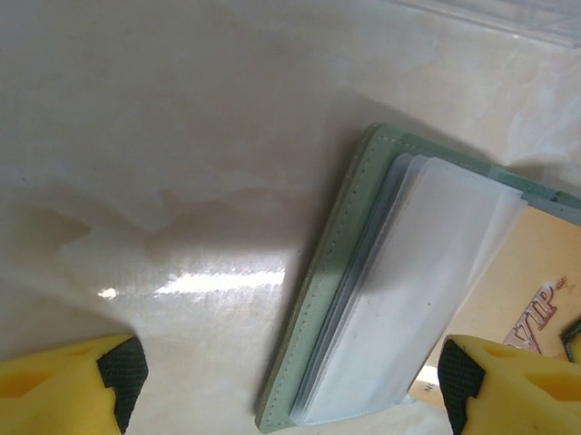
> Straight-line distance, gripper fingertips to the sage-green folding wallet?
roughly 6.1 centimetres
